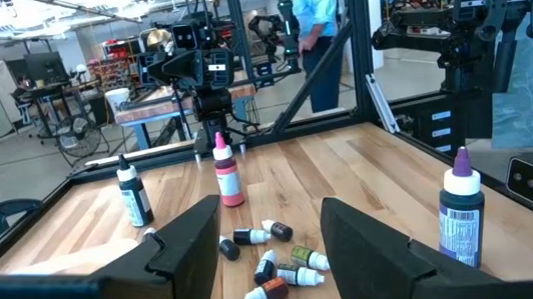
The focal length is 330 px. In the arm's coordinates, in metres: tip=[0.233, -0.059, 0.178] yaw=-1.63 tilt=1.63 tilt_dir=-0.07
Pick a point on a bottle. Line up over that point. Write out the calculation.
Bottle: pixel (462, 199)
Where the gripper would land: below the image
Gap right in the image: about 0.161 m
Gap up in the image: about 0.160 m
Image right, in the arm's axes = (cos(yaw), sin(yaw)) = (cos(-1.63), sin(-1.63)) = (-0.059, -0.998)
Image up, in the arm's axes = (-sin(yaw), cos(yaw)) = (0.998, -0.059)
Move = gap right * image right + gap up * image up = 0.161 * (-0.059, -0.998) + 0.160 * (0.998, -0.059) = (0.150, -0.170) m
New position = tip + move = (0.233, -0.059) + (0.150, -0.170) = (0.383, -0.229) m
Length of the move = sqrt(0.150^2 + (-0.170)^2) = 0.227 m
Already lined up (within 0.02 m)? 0.227 >= 0.02, so no
